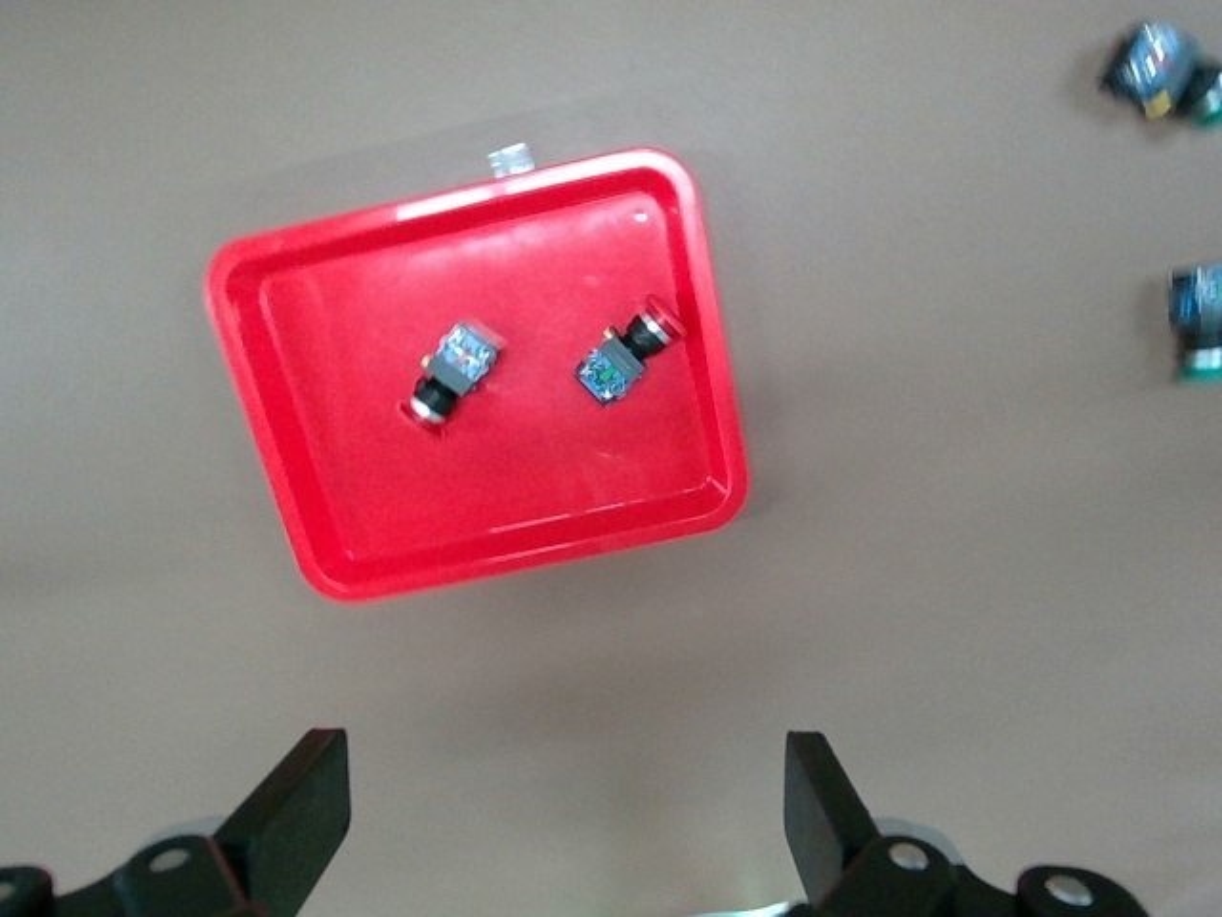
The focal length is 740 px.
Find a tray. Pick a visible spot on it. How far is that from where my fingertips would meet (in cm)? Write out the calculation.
Where the fingertips would meet: pixel (570, 746), depth ≈ 16.4 cm
Tray: pixel (323, 564), depth ≈ 54.3 cm
Ahead = object depth - fingertip depth = 54.3 - 16.4 = 37.9 cm
Right of the fingertips ≈ -20.5 cm
Down from the fingertips ≈ 1.0 cm
Straight-line distance = sqrt(ahead^2 + right^2 + down^2) = sqrt(37.9^2 + (-20.5)^2 + 1.0^2) = 43.1 cm
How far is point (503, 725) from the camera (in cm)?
60.2
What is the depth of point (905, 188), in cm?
49.9
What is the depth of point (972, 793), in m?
0.62
